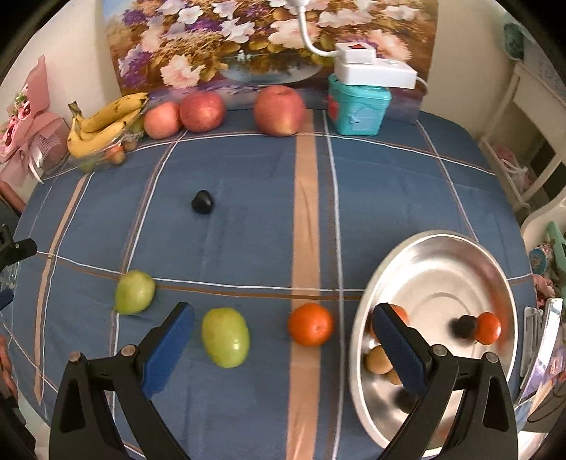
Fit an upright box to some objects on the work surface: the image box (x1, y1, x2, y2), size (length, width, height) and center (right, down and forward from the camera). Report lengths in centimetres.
1. green fruit: [114, 270, 155, 315], [5.0, 3.4, 3.1], [-14.7, 6.4, 17.5] cm

